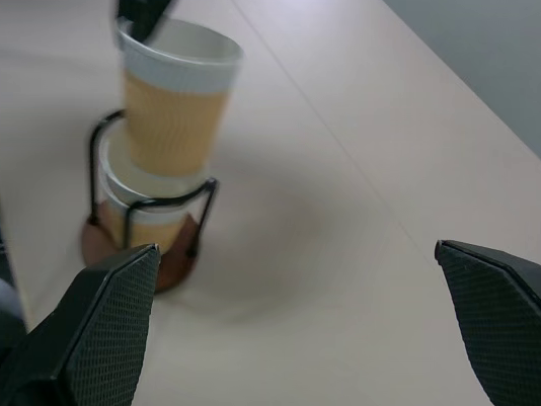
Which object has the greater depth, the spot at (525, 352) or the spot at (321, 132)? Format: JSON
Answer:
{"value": "spot at (321, 132)"}
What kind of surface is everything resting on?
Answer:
A plain, pale tabletop
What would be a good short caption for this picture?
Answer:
Paper cups in a wire-framed holder
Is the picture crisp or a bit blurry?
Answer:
A bit blurry
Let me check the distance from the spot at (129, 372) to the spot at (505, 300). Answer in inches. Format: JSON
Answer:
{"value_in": 3.0}
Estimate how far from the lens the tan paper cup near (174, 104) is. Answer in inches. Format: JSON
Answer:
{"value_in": 8.5}
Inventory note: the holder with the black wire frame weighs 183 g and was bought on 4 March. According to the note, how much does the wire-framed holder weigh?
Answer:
The note says the holder weighs 183 g.
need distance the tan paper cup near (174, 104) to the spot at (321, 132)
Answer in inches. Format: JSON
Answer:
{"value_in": 13.9}
